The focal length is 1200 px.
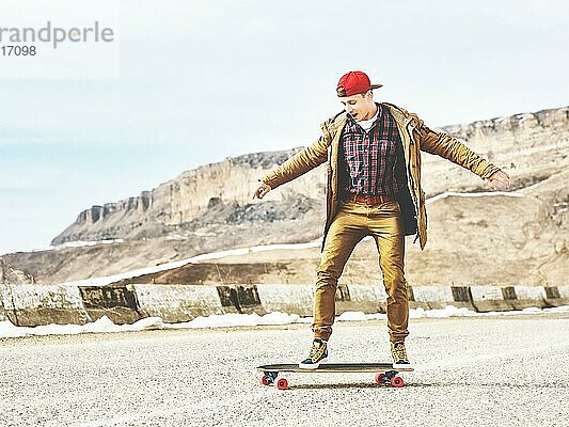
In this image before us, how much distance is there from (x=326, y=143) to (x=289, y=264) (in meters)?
26.7

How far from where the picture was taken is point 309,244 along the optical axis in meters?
38.6

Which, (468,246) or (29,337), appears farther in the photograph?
(468,246)

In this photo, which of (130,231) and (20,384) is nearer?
(20,384)

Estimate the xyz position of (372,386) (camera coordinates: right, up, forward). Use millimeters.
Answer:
(530, -1050, 7276)

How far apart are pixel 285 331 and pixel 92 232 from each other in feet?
133

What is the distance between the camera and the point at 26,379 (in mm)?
7625

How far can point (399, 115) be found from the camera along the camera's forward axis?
7343 millimetres

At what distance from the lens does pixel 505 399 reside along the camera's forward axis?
6615 mm

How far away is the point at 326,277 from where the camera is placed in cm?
737

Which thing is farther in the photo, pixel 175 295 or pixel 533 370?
pixel 175 295

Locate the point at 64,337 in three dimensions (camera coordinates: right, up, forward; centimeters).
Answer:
(-208, -117, 1133)

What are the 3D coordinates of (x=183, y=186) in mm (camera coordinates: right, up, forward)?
(-4421, 1187, 52354)

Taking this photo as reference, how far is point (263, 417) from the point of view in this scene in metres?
5.90

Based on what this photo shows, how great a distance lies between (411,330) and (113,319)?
3445 mm

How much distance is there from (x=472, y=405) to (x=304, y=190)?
132 ft

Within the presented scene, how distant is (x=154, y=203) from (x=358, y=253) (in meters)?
19.0

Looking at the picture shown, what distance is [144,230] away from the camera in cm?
5025

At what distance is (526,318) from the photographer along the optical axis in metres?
17.5

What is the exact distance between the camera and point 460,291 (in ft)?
64.8

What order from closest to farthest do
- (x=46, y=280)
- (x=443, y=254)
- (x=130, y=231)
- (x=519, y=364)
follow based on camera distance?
(x=519, y=364) → (x=443, y=254) → (x=46, y=280) → (x=130, y=231)

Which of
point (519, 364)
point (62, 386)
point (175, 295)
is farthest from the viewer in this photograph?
point (175, 295)

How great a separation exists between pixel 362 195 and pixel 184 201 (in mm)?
44856
